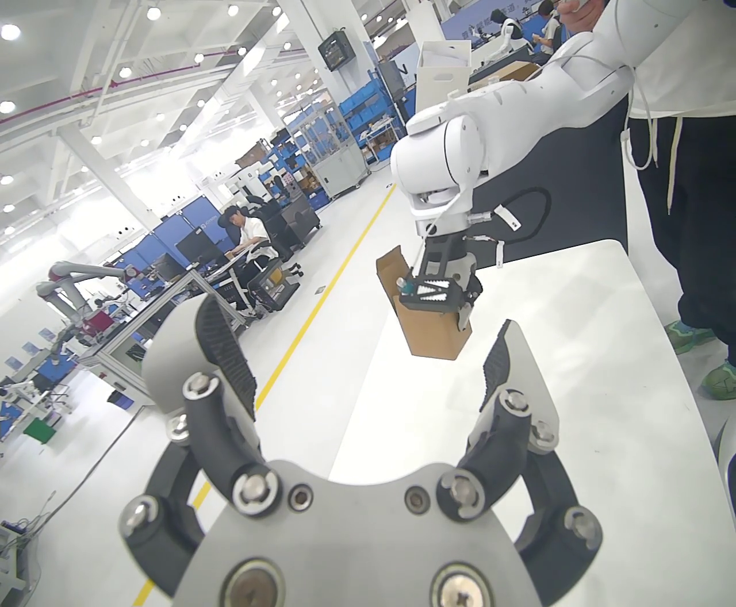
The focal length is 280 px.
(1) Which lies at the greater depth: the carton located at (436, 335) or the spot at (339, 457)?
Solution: the spot at (339, 457)
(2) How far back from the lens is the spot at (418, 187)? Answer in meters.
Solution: 0.358 m
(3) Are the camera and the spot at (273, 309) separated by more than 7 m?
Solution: nope
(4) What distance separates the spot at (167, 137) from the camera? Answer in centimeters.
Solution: 673.7 cm
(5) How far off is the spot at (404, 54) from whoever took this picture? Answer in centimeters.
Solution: 578.8 cm
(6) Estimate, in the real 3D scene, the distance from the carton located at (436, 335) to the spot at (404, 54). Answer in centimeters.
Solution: 781.7 cm
